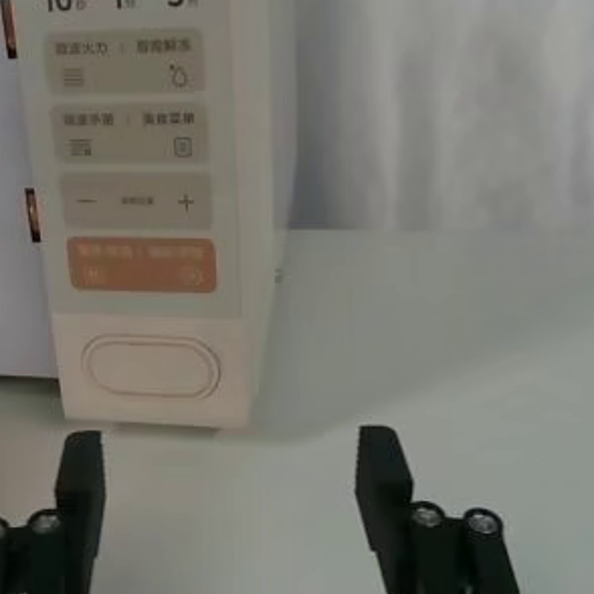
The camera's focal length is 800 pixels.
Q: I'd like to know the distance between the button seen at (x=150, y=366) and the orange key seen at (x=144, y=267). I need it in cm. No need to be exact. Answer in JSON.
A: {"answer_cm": 4}
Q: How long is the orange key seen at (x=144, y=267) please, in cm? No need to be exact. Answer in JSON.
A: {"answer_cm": 6}
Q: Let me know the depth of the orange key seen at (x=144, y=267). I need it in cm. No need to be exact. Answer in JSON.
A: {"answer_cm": 31}
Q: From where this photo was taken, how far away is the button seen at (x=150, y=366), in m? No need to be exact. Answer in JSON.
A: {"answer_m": 0.32}
